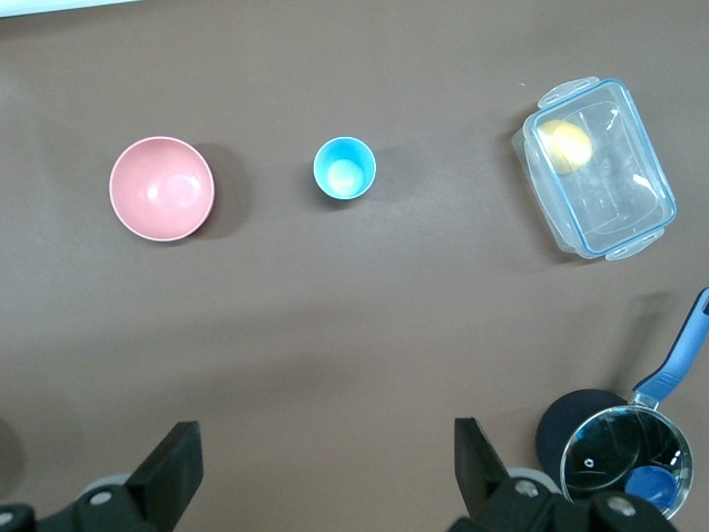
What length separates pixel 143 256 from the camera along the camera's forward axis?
60.9 centimetres

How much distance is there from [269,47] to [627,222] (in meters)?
0.548

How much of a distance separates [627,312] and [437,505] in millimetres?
396

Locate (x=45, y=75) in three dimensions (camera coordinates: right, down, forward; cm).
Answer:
(-43.1, -26.6, 59.9)

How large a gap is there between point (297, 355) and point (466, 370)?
0.244 meters

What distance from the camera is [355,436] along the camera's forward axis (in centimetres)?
62.1

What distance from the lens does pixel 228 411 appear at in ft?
2.027

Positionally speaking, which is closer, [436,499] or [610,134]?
[610,134]

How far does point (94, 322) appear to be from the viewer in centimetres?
61.2

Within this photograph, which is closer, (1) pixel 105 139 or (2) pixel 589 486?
(2) pixel 589 486

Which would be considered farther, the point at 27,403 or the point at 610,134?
the point at 27,403

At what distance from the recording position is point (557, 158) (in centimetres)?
57.1

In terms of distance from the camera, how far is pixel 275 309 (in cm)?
61.3

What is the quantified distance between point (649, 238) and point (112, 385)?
0.766 m

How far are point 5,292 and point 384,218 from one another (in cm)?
54.9

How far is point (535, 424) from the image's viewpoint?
2.050 feet

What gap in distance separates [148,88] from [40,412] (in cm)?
48.9

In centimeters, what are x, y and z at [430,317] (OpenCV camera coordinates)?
(10.8, 7.4, 61.6)

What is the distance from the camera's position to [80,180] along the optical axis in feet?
1.984

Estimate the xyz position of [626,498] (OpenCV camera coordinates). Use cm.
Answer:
(6.1, 5.2, 9.5)

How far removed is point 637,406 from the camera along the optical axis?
54.1cm
